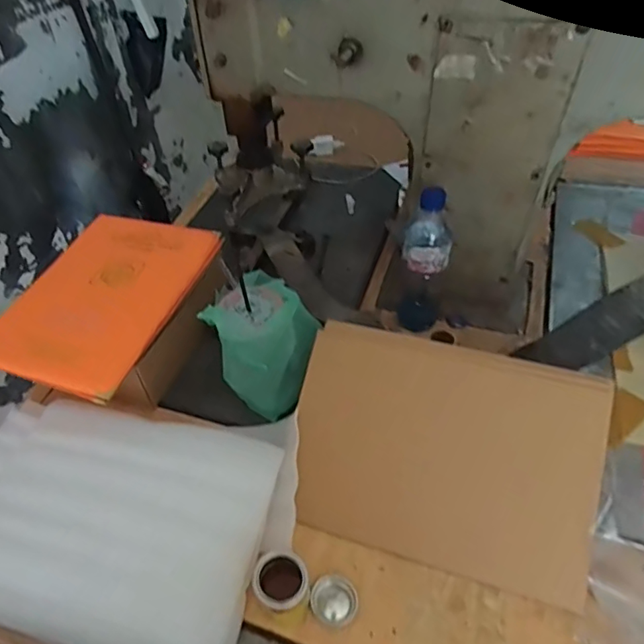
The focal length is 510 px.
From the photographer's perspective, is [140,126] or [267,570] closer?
[267,570]

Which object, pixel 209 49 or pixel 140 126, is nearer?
pixel 209 49

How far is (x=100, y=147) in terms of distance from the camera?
134.7 centimetres

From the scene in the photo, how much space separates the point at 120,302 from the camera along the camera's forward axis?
69.1cm

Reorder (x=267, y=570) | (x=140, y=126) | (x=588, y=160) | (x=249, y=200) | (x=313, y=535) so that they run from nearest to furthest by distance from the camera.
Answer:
(x=267, y=570) < (x=313, y=535) < (x=249, y=200) < (x=588, y=160) < (x=140, y=126)

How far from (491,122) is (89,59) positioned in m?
1.07

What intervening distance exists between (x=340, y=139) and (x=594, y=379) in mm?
805

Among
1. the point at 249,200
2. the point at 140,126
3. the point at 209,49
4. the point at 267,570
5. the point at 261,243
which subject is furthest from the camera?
the point at 140,126

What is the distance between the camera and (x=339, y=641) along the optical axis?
1.673 feet

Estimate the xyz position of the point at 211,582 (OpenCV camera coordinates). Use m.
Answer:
(-0.123, 0.285, 0.530)

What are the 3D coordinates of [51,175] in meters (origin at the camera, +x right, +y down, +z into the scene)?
(-0.671, -0.360, 1.196)

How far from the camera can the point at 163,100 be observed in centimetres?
153.1

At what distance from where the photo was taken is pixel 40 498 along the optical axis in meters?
0.58

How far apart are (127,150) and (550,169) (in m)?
1.20

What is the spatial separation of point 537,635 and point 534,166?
0.52 m

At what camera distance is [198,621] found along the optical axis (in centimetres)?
50.4

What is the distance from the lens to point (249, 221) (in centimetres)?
98.2

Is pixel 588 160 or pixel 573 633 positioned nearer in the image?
pixel 573 633

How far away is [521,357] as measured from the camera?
645mm

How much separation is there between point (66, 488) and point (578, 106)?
747mm

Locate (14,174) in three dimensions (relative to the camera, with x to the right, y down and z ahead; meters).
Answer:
(-0.709, -0.337, 1.105)

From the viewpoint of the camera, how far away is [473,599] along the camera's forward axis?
54.2 cm

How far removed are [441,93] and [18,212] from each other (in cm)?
99.5
